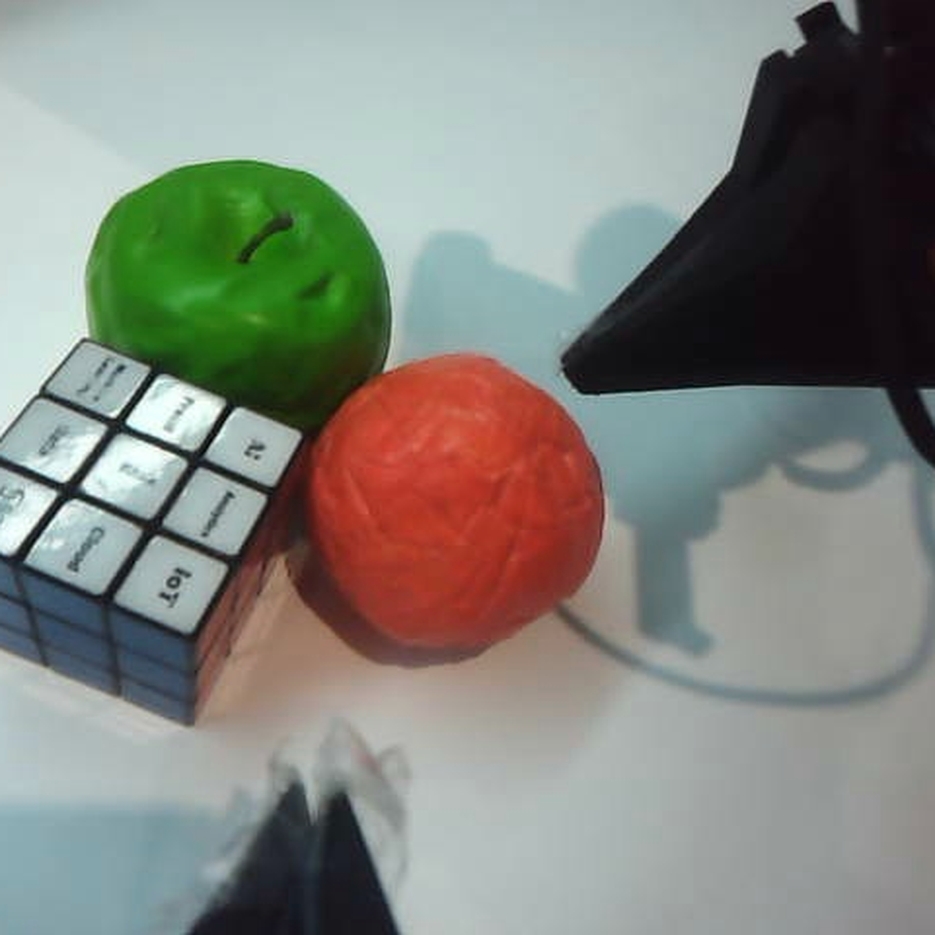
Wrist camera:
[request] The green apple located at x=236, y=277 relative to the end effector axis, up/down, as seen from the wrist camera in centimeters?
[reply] up by 1.9 cm
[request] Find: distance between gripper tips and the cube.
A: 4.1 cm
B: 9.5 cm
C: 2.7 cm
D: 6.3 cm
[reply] B
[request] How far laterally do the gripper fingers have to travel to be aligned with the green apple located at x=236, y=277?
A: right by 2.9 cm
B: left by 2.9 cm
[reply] B
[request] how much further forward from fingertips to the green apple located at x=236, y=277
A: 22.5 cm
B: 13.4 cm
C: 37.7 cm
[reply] B
